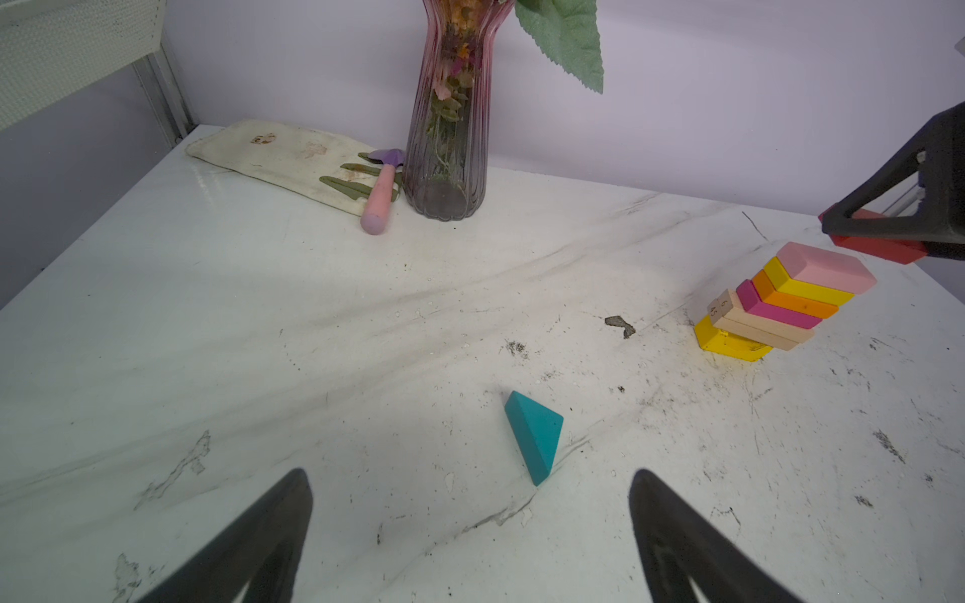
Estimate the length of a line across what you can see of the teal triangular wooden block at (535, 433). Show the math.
Actual size ≈ 3.5 cm
Opposite edges: (517, 441), (561, 424)
Size in the image = √((561 − 517)² + (441 − 424)²) = 47 px
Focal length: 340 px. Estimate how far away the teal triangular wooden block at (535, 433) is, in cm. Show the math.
Depth = focal length × actual size / size in the image = 340 × 3.5 / 47 = 25.3 cm
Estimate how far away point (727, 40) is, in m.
0.439
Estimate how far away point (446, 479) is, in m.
0.235
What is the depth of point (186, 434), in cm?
22.7
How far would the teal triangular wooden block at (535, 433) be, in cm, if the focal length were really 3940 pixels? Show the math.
Depth = focal length × actual size / size in the image = 3940 × 3.5 / 47 = 293.4 cm
